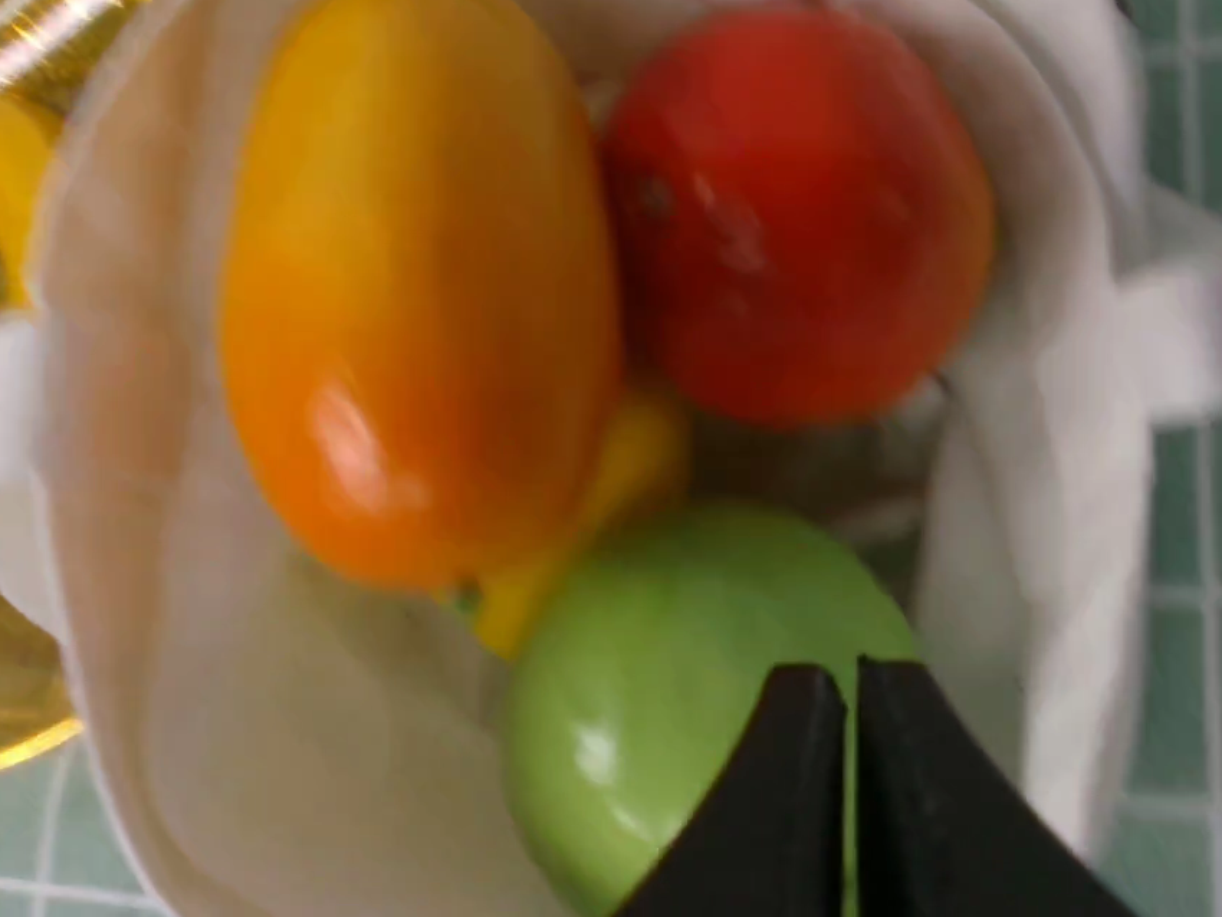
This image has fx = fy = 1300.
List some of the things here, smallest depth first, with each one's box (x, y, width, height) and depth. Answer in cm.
- green apple: [505, 504, 411, 413]; 21.4 cm
- red apple: [602, 4, 394, 423]; 22.2 cm
- yellow banana: [473, 387, 219, 273]; 24.7 cm

